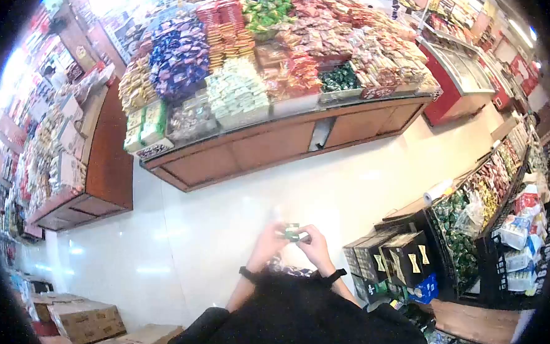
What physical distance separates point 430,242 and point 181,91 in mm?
1656

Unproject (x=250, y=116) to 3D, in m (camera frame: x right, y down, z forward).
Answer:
(-0.139, -0.306, 1.026)

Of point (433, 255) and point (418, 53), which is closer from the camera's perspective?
point (433, 255)

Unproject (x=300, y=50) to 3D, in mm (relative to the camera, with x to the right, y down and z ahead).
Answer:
(147, -701, 929)

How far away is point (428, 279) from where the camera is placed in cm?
67.7

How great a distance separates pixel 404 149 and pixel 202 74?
2.263 m

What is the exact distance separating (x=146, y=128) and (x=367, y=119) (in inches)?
63.53

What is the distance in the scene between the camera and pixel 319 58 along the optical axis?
3.182ft

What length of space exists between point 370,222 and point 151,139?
2.307 metres

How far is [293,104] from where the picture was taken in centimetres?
103.6

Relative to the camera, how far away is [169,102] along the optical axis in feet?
3.261

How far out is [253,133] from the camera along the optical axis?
4.091 feet

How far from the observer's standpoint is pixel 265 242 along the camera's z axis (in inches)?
19.29

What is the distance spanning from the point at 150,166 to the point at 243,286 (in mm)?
1118

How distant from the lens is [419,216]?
2.740 feet

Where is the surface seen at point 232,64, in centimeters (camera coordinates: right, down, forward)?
(-22.1, -55.3, 84.8)

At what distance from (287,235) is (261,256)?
0.355ft

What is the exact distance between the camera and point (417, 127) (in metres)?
1.862

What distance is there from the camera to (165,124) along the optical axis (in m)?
0.941
